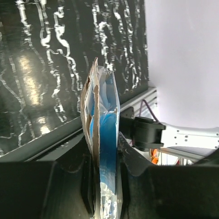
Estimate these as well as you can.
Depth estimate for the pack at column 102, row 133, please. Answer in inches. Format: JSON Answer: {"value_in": 4.2}
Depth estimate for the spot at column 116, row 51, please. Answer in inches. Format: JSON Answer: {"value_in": 20.9}
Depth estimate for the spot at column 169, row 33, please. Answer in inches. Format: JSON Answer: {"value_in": 25.8}
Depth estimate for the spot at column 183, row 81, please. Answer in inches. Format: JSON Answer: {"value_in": 27.2}
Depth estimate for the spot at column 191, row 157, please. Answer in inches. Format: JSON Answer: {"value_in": 26.8}
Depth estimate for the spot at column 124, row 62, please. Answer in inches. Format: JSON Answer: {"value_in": 22.5}
